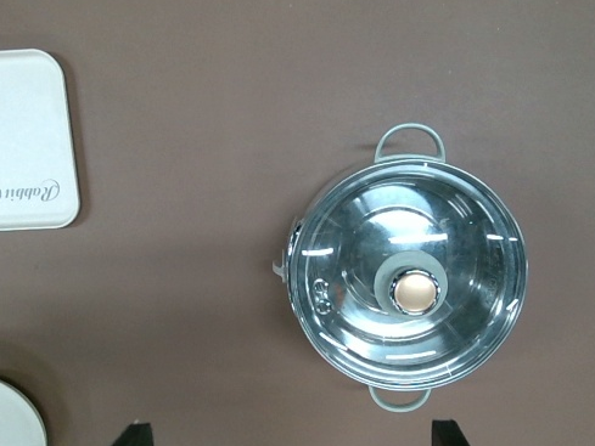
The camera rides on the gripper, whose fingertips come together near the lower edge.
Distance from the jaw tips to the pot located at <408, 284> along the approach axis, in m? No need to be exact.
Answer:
approximately 0.27 m
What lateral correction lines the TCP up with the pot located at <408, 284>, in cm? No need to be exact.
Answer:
9 cm right
